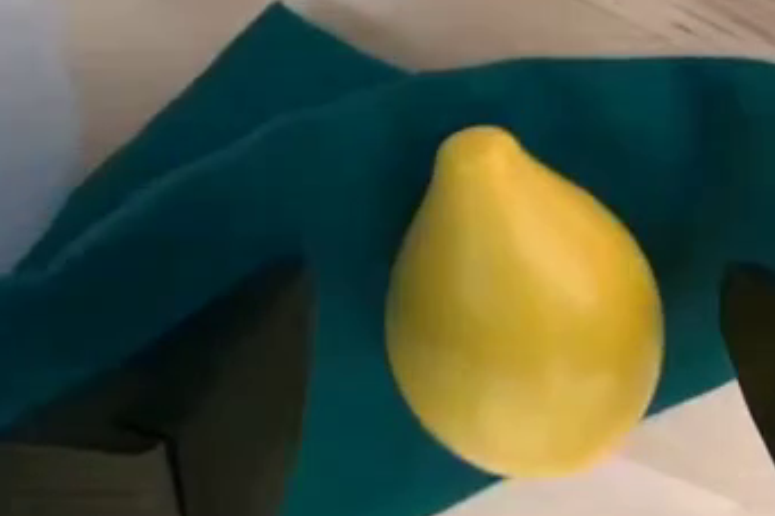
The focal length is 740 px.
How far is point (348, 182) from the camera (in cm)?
12.5
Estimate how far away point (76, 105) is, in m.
0.142
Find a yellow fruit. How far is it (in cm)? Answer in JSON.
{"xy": [526, 326], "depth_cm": 10.7}
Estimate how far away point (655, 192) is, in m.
0.129
